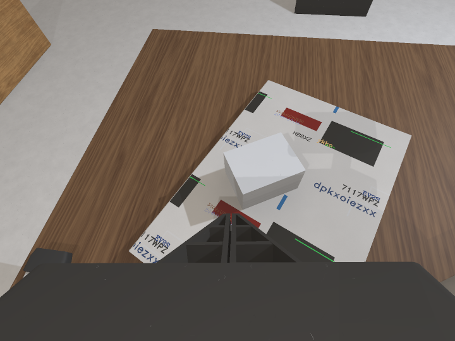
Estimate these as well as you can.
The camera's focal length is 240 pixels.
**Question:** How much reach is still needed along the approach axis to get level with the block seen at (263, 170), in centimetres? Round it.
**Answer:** 6 cm

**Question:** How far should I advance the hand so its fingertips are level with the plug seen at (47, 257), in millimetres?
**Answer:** 45 mm

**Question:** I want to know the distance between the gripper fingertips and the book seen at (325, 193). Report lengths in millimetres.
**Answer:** 112 mm

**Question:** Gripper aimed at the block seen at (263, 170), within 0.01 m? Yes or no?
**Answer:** No

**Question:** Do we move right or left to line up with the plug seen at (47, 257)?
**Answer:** Left

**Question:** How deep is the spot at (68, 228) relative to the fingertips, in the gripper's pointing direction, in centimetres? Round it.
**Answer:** 7 cm

